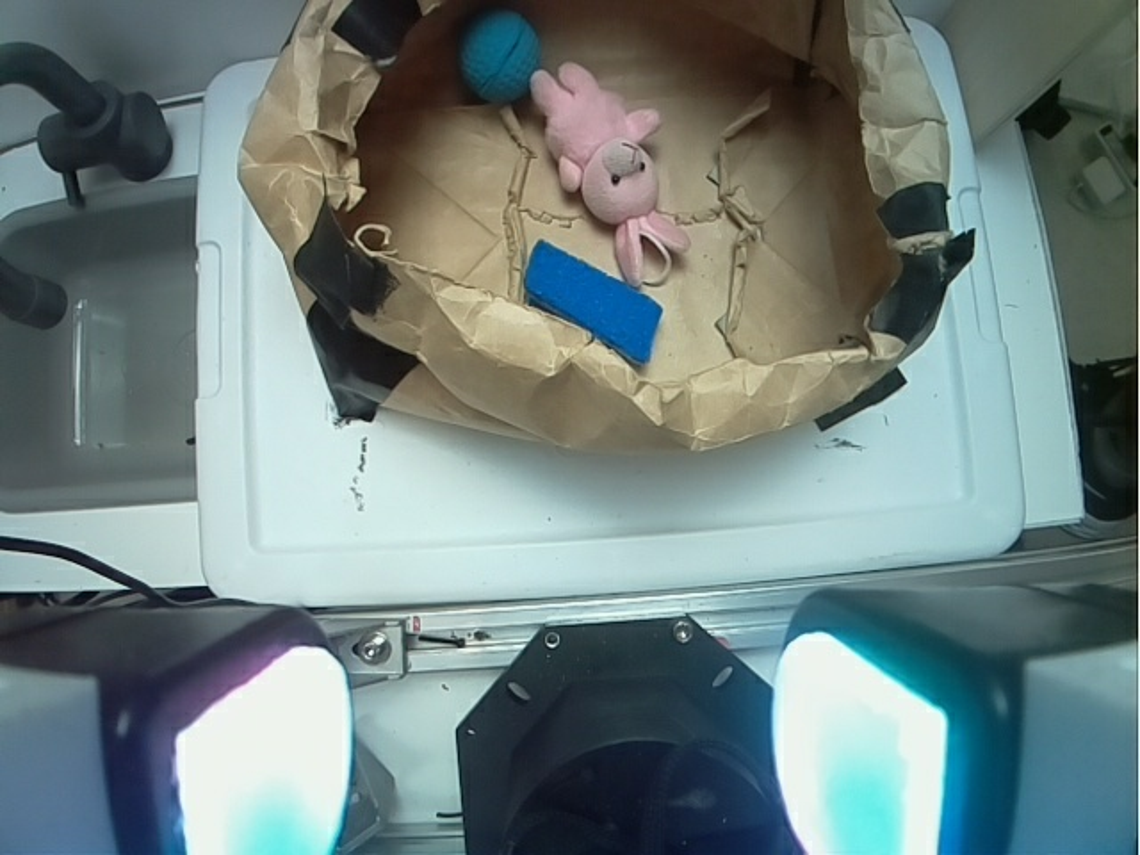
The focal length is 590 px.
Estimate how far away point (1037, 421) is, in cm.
28.3
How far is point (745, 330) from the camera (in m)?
0.28
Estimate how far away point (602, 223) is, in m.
0.29
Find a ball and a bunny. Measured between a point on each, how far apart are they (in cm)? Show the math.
Ball: pixel (501, 43), depth ≈ 27.4 cm
Bunny: pixel (595, 138), depth ≈ 27.7 cm
Difference in the image plane ≈ 6.5 cm
Depth difference = 27.7 − 27.4 = 0.3 cm
Straight-line distance = √(difference in the image plane² + depth difference²) = √(6.5² + 0.3²) = 6.5 cm
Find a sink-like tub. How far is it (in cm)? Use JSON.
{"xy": [113, 253], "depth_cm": 31.1}
